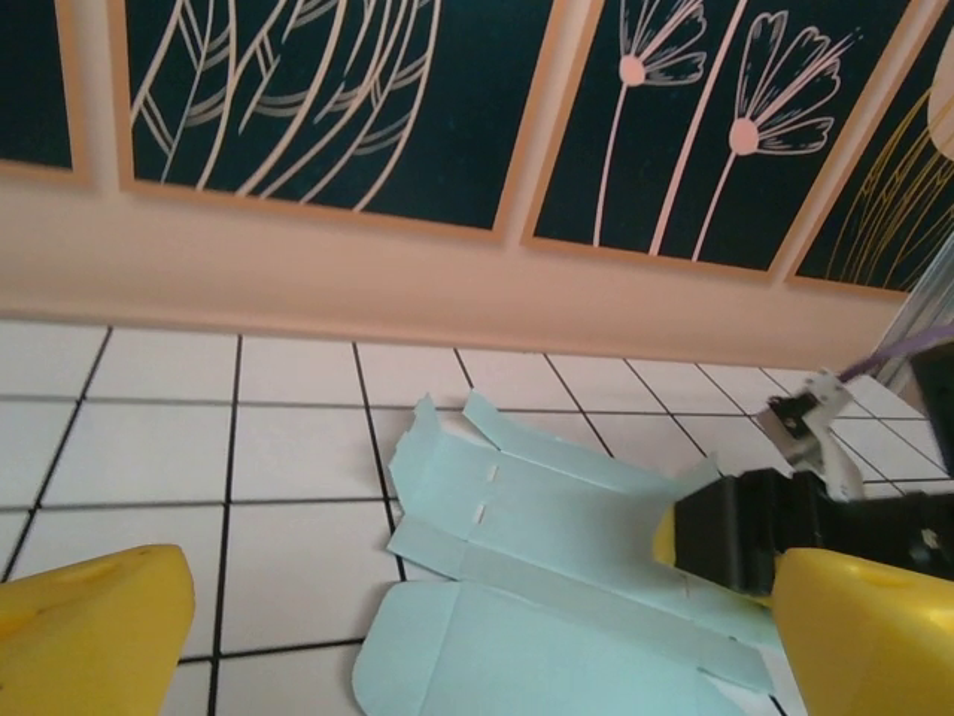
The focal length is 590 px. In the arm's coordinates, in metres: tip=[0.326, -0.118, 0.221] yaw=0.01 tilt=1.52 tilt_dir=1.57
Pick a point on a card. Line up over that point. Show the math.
Card: pixel (567, 537)
Going straight down, the gripper lands: below the picture
Error right in the picture: about 0.116 m
Error up in the picture: about 0.230 m
Picture right, in the arm's axes = (cos(yaw), sin(yaw)) = (cos(0.01), sin(0.01)) = (1.000, 0.010)
Picture up, in the arm's axes = (-sin(yaw), cos(yaw)) = (-0.010, 1.000)
Move = error right * picture right + error up * picture up = 0.116 * (1.000, 0.010) + 0.230 * (-0.010, 1.000) = (0.114, 0.231) m
New position = tip + move = (0.326, -0.118) + (0.114, 0.231) = (0.440, 0.113) m
Distance to move = sqrt(0.114^2 + 0.231^2) = 0.258 m
Lined up to begin with (within 0.02 m)? 0.258 >= 0.02, so no
